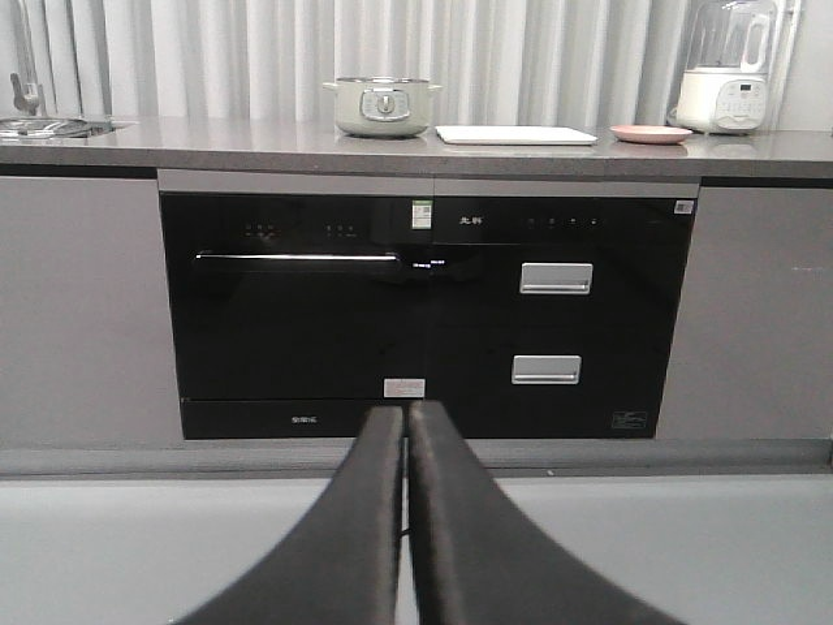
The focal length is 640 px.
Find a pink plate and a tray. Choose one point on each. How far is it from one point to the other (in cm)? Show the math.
Pink plate: at (651, 134), depth ~ 157.7 cm
Tray: at (517, 134), depth ~ 166.7 cm
Gap across the image ~ 31.0 cm
Depth gap = 166.7 - 157.7 = 9.0 cm
Total distance = sqrt(gap across the image**2 + depth gap**2) = sqrt(31.0**2 + 9.0**2) = 32.3 cm
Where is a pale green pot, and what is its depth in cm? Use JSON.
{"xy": [380, 107], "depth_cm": 153.8}
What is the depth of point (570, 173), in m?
1.40
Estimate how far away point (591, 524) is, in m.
1.51
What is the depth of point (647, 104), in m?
2.02
